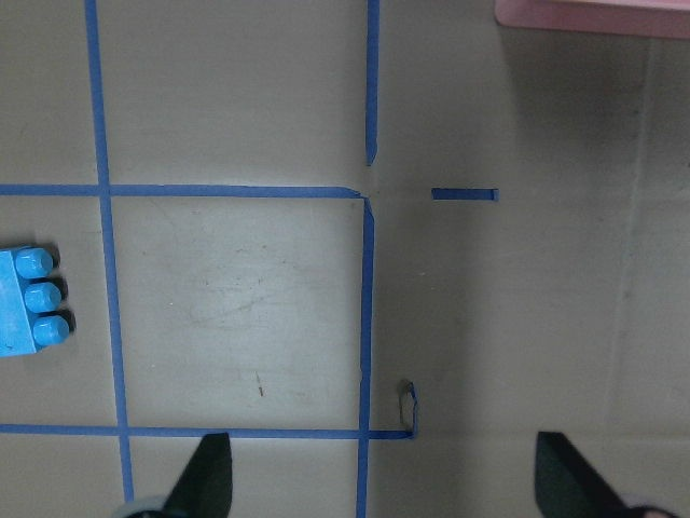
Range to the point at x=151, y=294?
47.4 cm

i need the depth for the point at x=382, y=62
43.2 cm

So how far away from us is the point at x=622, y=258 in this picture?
46.5 cm

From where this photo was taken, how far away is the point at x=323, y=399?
49.4 cm

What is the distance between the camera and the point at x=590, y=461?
50.6 cm

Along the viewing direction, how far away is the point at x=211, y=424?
50.0 cm

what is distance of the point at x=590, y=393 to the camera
49.1 cm

